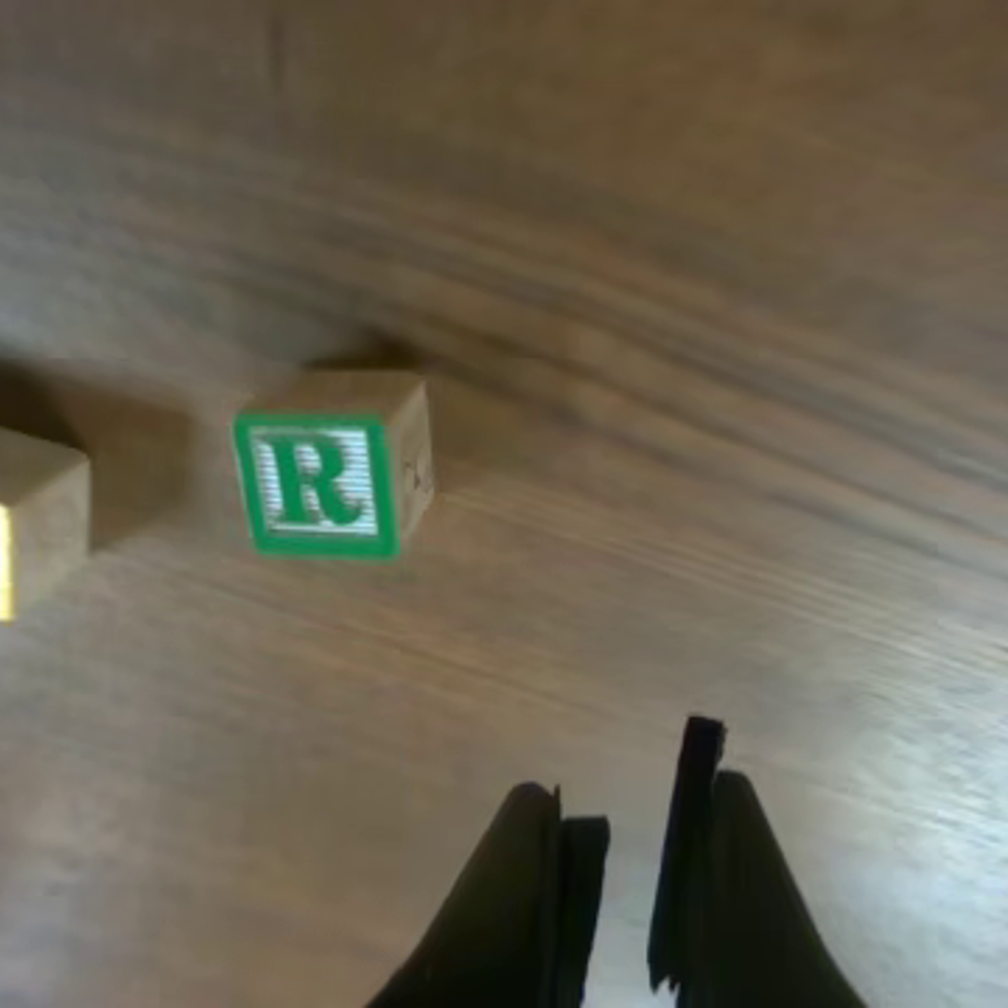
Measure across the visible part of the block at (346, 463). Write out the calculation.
Real span ≈ 3.9 cm
Endpoints: (239, 463), (432, 463)
Span in the image = 432 - 239 = 193 px
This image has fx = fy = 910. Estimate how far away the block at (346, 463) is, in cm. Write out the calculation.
Depth = focal length × real span / span in the image = 910 × 3.9 / 193 = 18.4 cm
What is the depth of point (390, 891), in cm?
26.2
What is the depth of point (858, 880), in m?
0.24
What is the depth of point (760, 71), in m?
0.16
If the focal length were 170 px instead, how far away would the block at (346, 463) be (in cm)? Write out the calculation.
Depth = focal length × real span / span in the image = 170 × 3.9 / 193 = 3.4 cm
